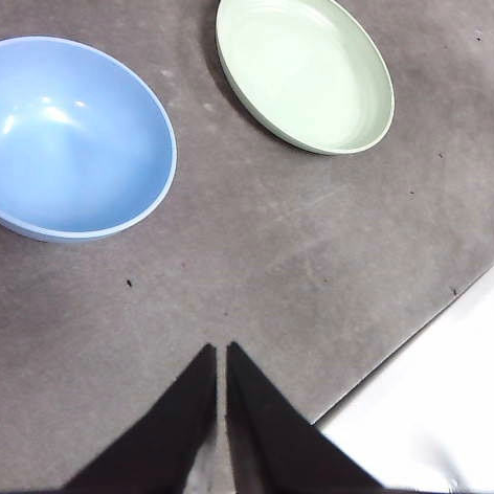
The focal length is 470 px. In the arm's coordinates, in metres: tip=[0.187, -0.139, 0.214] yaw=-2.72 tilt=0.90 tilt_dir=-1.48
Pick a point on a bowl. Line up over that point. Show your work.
Bowl: pixel (55, 136)
Spot straight below the gripper: (100, 432)
Error right in the image ≈ -0.056 m
Error up in the image ≈ 0.187 m
Image right, in the arm's axes = (cos(yaw), sin(yaw)) = (cos(-2.72), sin(-2.72)) = (-0.912, -0.409)
Image up, in the arm's axes = (-sin(yaw), cos(yaw)) = (0.409, -0.912)
Move = error right × image right + error up × image up = -0.056 × (-0.912, -0.409) + 0.187 × (0.409, -0.912) = (0.128, -0.148) m
Target = tip + move = (0.187, -0.139) + (0.128, -0.148) = (0.315, -0.287) m
Length of the move = √(0.128² + (-0.148)²) = 0.196 m
Lined up to begin with (within 0.02 m)? 0.196 ≥ 0.02, so no
